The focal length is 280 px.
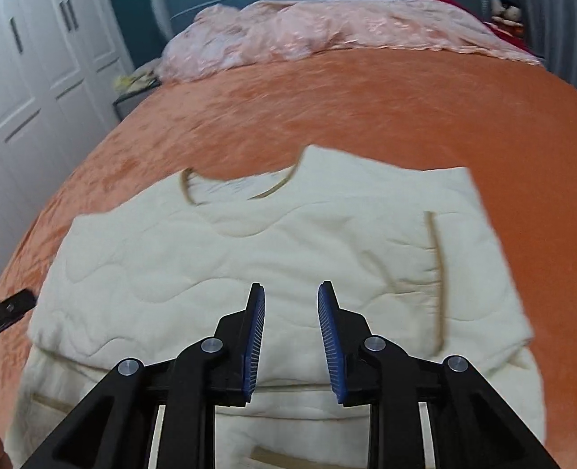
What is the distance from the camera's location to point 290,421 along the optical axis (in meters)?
0.149

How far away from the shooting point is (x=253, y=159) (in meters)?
0.406

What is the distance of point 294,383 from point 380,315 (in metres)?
0.075

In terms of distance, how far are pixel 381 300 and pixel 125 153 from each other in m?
0.647

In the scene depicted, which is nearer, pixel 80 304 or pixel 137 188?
pixel 80 304

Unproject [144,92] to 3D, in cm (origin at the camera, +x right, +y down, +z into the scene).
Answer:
(-84.6, -82.1, 131.1)

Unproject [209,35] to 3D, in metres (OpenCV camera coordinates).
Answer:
(-0.340, -0.843, 0.928)

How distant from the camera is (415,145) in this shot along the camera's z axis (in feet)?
1.156

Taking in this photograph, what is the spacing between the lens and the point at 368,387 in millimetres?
65

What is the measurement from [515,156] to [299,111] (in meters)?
0.395

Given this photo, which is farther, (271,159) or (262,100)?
(262,100)

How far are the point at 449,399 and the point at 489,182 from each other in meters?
0.324

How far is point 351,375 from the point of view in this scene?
2.71 inches

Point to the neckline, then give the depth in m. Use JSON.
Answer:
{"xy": [237, 191], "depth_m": 0.333}

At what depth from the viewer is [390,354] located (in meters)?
0.071

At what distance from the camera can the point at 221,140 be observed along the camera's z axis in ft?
1.572

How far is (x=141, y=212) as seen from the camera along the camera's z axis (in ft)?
1.087

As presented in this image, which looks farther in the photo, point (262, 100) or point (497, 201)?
point (262, 100)
